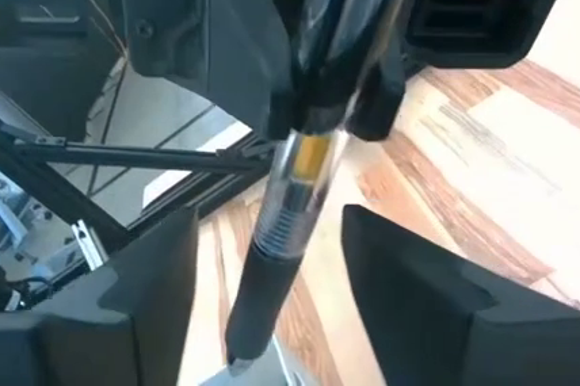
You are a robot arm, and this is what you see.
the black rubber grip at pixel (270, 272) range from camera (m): 0.09
